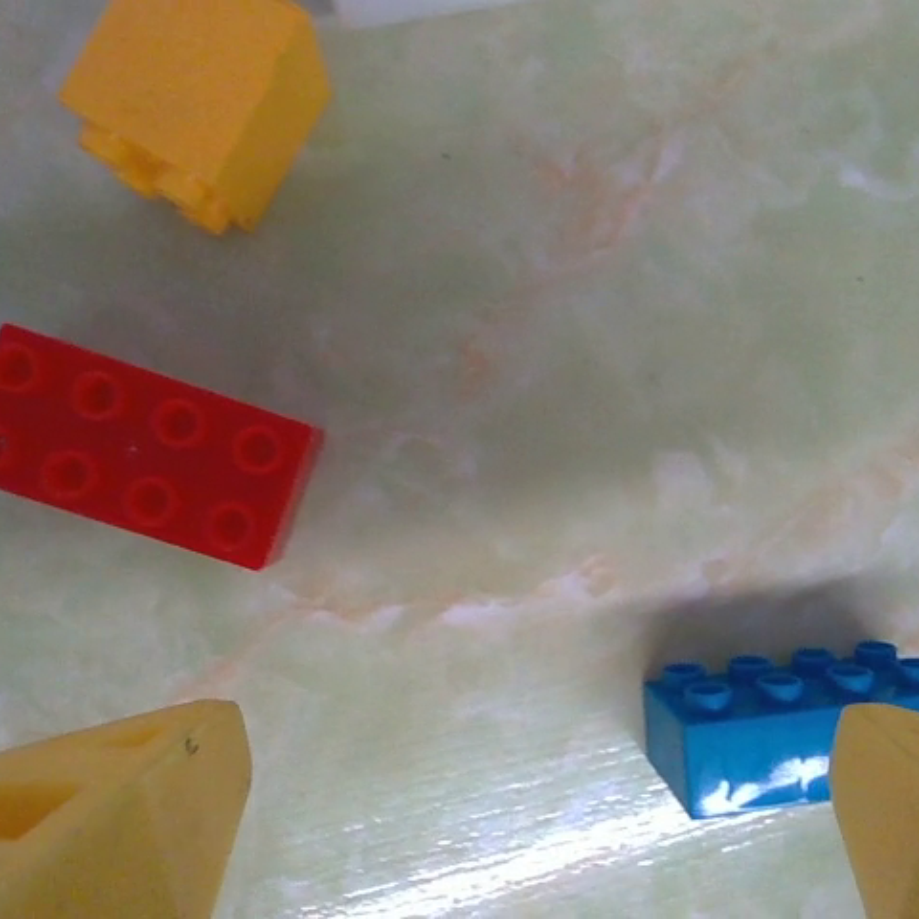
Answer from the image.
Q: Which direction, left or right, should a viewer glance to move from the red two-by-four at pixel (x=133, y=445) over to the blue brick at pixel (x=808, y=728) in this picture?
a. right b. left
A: a
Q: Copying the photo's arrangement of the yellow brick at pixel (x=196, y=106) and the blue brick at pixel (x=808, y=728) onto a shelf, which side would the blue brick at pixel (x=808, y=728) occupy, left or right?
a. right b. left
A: a
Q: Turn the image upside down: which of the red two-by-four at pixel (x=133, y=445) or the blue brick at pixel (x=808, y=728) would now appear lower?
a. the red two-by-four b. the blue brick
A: a
